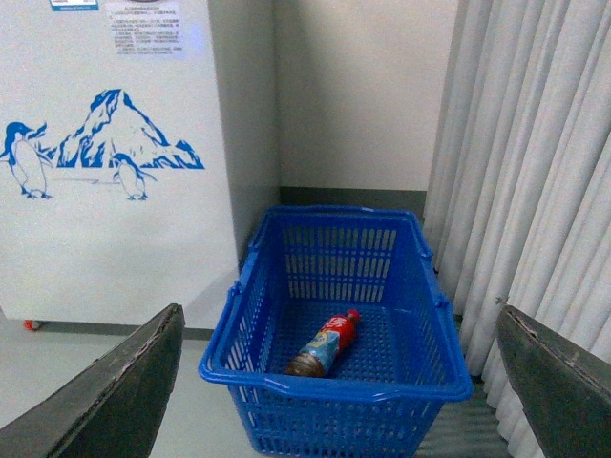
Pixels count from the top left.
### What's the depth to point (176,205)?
23.4 in

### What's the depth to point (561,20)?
17.5 in

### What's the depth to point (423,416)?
19.4 in

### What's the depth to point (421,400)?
17.7 in

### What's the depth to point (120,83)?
20.0 in

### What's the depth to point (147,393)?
3.2 in

